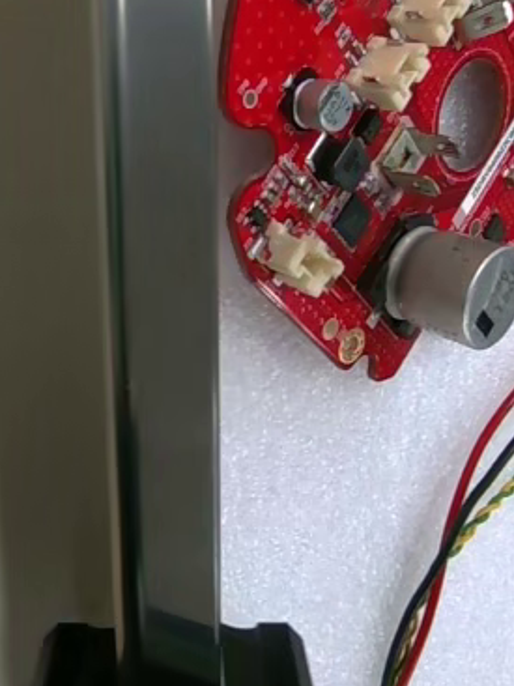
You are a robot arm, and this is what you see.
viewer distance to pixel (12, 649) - 0.11 metres
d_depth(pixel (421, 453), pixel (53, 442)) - 0.09 metres
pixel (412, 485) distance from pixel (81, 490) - 0.11 metres
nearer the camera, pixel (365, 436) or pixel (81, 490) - pixel (81, 490)
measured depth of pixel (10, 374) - 0.10 metres
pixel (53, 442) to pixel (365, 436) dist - 0.09 metres
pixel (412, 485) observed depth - 0.20 metres
